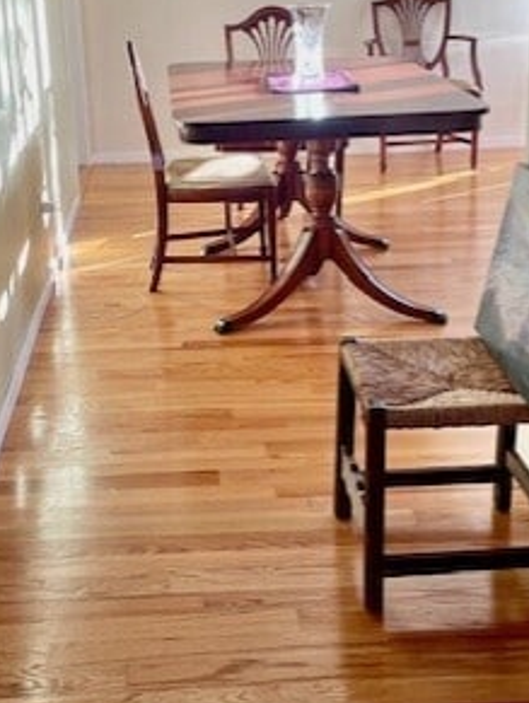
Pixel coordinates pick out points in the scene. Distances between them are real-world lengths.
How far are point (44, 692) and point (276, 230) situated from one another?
2.70 m

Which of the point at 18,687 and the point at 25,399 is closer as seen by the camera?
the point at 18,687

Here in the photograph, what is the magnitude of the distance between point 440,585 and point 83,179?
13.3 feet

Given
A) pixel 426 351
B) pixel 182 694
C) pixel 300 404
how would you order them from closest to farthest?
pixel 182 694 < pixel 426 351 < pixel 300 404

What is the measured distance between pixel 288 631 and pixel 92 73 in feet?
15.1

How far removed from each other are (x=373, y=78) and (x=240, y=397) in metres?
1.49

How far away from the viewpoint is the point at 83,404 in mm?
3215

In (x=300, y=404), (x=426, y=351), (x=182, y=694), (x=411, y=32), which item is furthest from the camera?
(x=411, y=32)

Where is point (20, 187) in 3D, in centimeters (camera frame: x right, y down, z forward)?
(-81, -55, 357)

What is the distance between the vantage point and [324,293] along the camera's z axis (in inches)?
161

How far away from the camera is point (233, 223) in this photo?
4930 millimetres

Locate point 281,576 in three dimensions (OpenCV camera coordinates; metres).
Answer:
(0.03, 0.48, 2.37)

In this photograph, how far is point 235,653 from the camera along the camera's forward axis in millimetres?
2123

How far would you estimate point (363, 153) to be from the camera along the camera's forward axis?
20.9 ft

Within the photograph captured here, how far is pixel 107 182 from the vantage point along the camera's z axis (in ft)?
19.2

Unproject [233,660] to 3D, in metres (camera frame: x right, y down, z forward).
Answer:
(-0.06, 0.58, 2.10)

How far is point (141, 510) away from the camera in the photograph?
8.61ft

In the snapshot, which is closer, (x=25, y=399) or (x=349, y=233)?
(x=25, y=399)

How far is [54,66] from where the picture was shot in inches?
185

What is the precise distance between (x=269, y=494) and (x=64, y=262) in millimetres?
2108

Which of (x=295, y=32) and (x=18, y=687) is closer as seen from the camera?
(x=18, y=687)

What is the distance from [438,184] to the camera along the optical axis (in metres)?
5.63

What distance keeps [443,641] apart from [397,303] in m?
1.83
